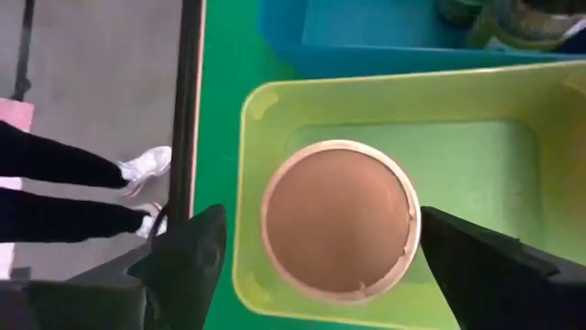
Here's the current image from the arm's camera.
Relative to the gripper's fingertips, what are the x, y and z of the tan-top jar? Camera axes x right, y down, z forward; units centimeters.
(0.3, -0.2, -1.5)
